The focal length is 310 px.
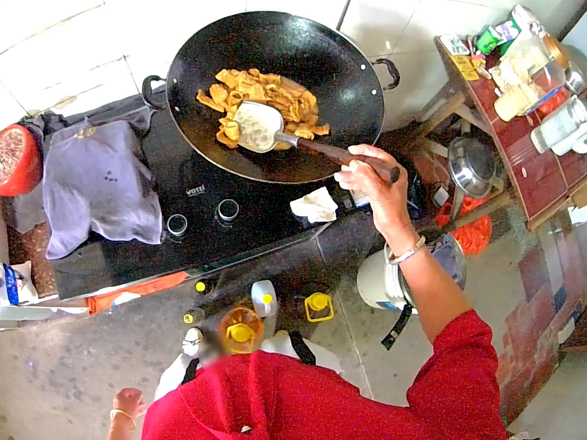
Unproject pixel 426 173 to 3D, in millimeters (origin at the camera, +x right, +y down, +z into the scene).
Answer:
(725, -232, 1526)

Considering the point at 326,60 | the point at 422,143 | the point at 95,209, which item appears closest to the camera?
the point at 95,209

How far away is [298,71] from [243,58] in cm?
13.1

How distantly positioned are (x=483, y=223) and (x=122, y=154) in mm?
1637

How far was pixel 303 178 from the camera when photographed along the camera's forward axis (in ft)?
2.122

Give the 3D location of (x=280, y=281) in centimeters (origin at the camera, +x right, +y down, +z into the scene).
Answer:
(-5.0, 26.5, 129.0)

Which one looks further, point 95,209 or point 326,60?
point 326,60

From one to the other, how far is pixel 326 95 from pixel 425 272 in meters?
0.449

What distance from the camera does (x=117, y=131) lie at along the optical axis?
0.560 metres

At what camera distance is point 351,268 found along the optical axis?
1.356m

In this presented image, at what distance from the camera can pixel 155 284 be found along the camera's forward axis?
3.511 ft

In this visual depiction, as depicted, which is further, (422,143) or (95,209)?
(422,143)

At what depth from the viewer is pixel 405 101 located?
134.4 centimetres

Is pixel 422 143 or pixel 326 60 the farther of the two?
pixel 422 143

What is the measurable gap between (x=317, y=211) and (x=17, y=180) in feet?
2.480

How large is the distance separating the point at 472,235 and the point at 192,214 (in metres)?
1.380

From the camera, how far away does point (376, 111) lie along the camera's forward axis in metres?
0.594

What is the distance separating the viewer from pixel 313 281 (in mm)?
1322

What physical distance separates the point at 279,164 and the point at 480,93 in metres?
0.919

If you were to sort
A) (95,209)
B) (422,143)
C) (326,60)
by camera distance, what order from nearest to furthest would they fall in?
(95,209) → (326,60) → (422,143)

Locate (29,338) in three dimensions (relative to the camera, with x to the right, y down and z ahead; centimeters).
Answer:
(-121.4, 61.1, 96.3)

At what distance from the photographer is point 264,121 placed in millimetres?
552

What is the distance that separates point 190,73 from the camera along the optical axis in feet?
1.755
